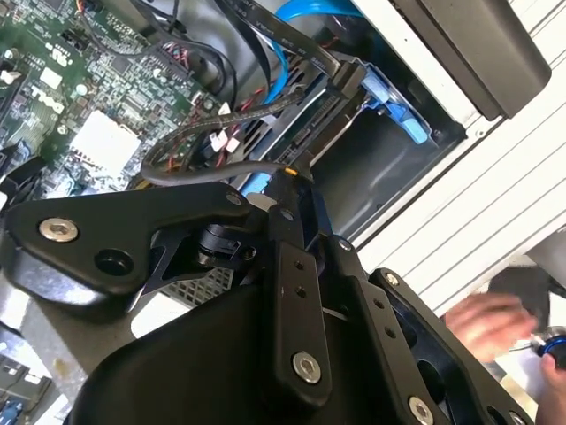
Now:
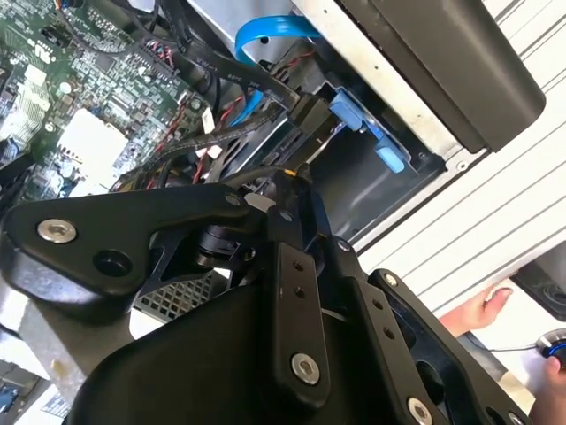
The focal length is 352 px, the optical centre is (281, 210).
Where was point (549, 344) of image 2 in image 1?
[543, 343]
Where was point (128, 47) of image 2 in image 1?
[145, 49]
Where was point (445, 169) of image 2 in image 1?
[465, 137]
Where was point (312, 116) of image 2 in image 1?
[352, 83]
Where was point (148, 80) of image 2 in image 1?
[163, 80]
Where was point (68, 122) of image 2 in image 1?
[81, 124]
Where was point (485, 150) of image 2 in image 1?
[501, 117]
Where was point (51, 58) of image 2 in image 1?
[68, 62]
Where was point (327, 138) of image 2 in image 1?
[353, 116]
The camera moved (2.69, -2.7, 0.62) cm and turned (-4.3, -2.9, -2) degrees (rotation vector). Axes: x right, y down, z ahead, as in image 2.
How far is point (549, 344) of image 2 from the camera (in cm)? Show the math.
Same point in image 1: (543, 343)
Lens distortion: small
Without the rotation = (543, 343) rotated by (4.3, 2.9, 2) degrees = (560, 328)
Parallax in y = 328 - 344 = -16 px
Pixels from centre = 328 - 210 = 118 px
Depth = (focal length · move down - pixels from centre · move ahead) / parallax = (352 · (-2.7) - 118 · 0.62) / (-16) = (-950.4 - 73.16) / (-16) = -1023.56 / (-16) = 64.0 cm
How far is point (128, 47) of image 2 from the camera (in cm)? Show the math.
Same point in image 1: (145, 49)
Lens distortion: small
Without the rotation = (145, 49) rotated by (4.3, 2.9, 2) degrees = (167, 15)
Parallax in x = 167 - 128 = 39 px
Pixels from centre = 167 - 281 = -114 px
Depth = (focal length · move right - pixels from centre · move ahead) / parallax = (352 · 2.69 - (-114) · 0.62) / 39 = (946.88 - (-70.68)) / 39 = 1017.56 / 39 = 26.1 cm
